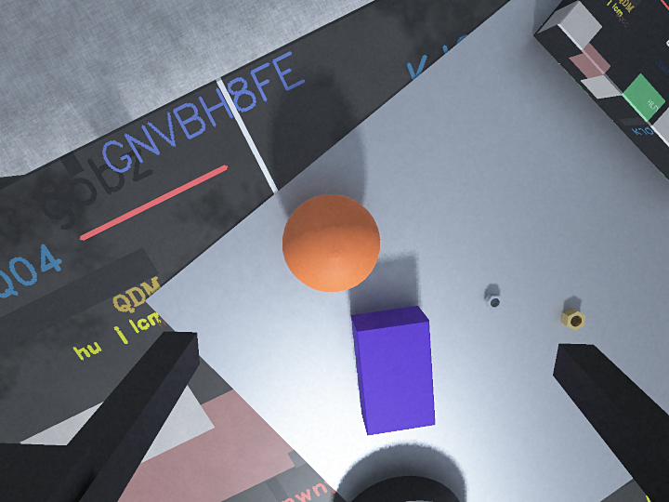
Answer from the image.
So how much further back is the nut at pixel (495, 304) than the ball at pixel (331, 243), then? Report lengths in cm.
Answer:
7.7 cm
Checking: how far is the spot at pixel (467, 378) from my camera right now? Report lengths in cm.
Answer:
31.6 cm
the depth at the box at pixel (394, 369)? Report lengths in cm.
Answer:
27.9 cm
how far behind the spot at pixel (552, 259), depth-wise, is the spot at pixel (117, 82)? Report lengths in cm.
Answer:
77.4 cm
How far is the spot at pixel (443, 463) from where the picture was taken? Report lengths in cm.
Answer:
33.2 cm
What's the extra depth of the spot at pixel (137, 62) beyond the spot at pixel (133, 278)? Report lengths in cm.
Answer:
79.1 cm
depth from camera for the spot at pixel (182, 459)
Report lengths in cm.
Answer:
31.1 cm
